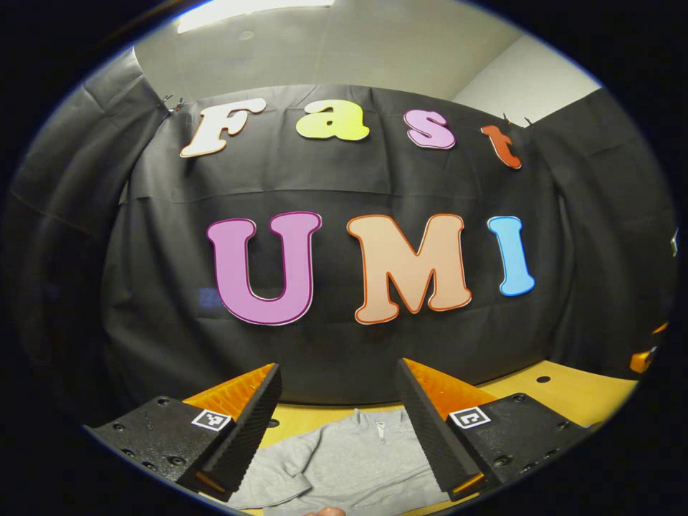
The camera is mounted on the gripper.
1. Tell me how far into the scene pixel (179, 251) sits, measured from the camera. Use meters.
0.518 m.
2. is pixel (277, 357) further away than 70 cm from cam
No.
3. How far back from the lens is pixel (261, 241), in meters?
0.554 m.
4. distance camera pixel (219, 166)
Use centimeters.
56.9 cm.
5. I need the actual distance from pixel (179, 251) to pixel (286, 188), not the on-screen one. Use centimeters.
36.0 cm.
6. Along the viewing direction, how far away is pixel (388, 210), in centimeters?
60.8 cm.
